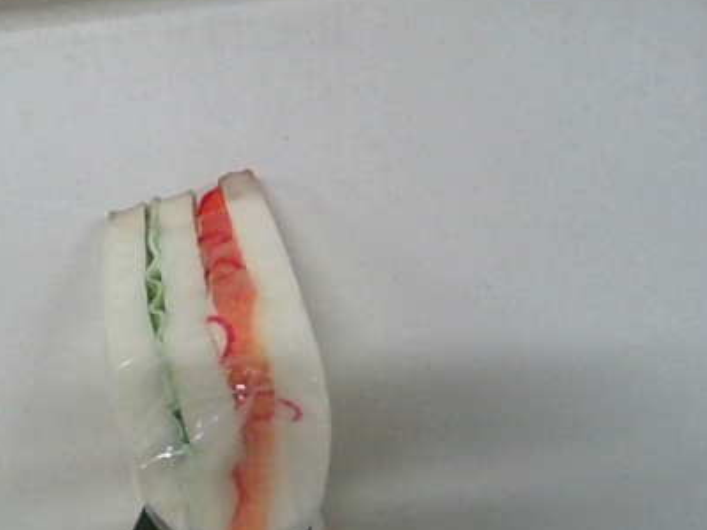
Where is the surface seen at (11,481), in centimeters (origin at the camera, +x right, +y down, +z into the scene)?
(-10.6, 6.7, 19.8)

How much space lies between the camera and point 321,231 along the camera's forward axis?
0.219m

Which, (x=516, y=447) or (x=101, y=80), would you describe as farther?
(x=516, y=447)

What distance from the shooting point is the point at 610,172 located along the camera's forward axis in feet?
0.778

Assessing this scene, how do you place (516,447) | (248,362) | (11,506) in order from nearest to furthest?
(248,362) < (11,506) < (516,447)

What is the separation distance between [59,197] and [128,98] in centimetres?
3.7

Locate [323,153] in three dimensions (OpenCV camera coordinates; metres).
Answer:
(-0.010, -0.035, 0.219)

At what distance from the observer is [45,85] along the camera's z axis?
0.203m

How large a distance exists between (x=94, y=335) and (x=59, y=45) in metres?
0.088

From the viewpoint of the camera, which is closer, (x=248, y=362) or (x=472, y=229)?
(x=248, y=362)

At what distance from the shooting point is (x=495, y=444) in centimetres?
22.8

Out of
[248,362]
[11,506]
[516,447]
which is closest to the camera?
[248,362]

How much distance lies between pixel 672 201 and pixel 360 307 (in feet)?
0.361

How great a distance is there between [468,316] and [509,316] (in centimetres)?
1.4

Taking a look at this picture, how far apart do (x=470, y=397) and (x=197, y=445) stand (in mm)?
114

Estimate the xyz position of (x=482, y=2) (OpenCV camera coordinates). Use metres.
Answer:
(0.040, -0.082, 0.230)

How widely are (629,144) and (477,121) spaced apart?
0.170 ft

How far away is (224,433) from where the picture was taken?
0.456 ft

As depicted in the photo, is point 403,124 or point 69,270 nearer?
point 69,270

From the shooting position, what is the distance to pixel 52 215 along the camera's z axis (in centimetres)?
20.3

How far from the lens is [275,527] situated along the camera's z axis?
0.129 metres

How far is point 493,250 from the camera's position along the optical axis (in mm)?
229

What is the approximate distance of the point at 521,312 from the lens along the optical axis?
23.1cm
